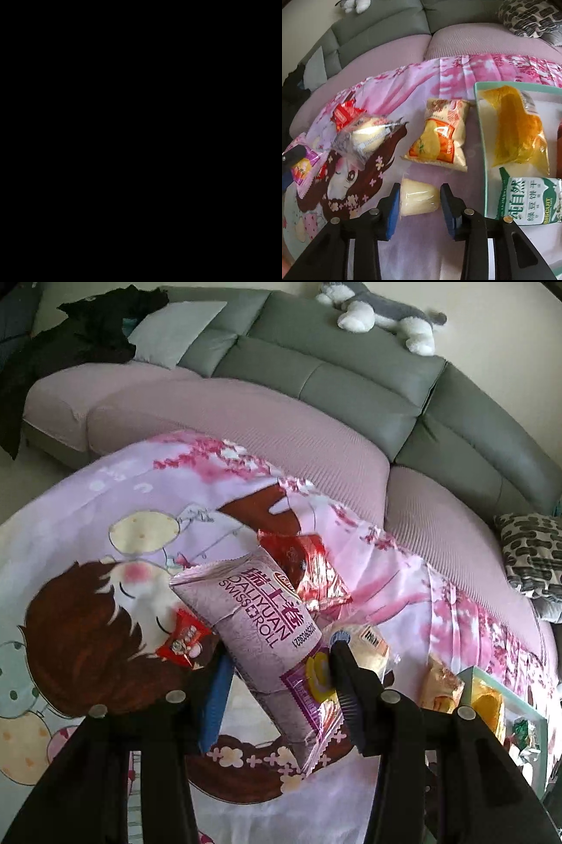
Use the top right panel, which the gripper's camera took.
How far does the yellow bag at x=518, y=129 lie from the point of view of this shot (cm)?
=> 9.2 cm
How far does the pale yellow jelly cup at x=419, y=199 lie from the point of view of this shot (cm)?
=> 10.5 cm
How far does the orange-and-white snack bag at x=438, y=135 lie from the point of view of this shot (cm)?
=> 11.9 cm
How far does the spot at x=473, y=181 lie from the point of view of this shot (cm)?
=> 12.2 cm
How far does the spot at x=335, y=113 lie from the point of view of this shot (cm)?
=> 20.5 cm
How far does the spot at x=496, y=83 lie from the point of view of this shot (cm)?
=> 14.4 cm
